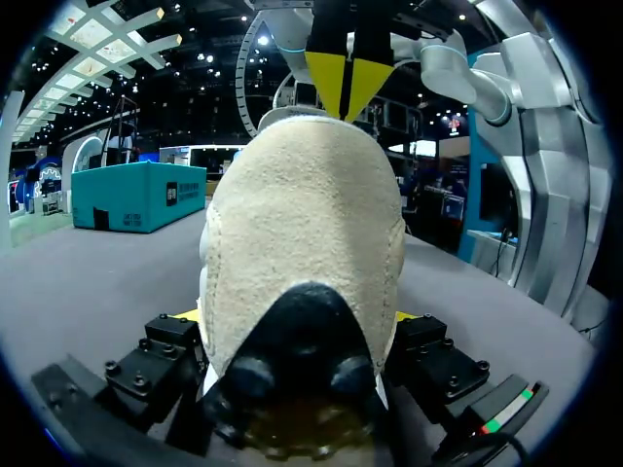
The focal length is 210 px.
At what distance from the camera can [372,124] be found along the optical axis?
2216 millimetres

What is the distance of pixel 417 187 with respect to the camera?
2515mm

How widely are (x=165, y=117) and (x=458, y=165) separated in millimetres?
6009

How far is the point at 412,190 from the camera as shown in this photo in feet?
8.393

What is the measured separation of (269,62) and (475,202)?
4078 mm

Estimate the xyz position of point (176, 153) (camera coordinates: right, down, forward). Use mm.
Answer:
(-3033, -1889, 3935)

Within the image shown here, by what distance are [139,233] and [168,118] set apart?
5.049m

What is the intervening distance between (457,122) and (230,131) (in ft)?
14.734

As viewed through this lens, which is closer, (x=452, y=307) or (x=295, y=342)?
(x=295, y=342)

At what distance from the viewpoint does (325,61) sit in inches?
2.81

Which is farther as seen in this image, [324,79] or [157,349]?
[324,79]

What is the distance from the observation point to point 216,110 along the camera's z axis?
12.369ft

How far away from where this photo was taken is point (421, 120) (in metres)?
2.282

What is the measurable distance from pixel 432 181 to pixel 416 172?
0.546m

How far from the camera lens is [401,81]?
2248 mm

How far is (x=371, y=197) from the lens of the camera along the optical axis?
0.059 metres

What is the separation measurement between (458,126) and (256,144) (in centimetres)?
369.2

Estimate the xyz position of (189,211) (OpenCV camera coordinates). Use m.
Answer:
(-0.330, -0.061, 0.522)

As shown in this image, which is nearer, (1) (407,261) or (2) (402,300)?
(2) (402,300)

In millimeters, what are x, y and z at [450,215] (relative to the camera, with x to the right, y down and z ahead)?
(2369, -284, 2746)

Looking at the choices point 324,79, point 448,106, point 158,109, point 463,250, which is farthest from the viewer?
point 158,109

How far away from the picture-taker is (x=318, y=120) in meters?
0.057

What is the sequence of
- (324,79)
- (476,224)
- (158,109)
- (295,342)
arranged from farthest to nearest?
(158,109) > (476,224) > (324,79) > (295,342)
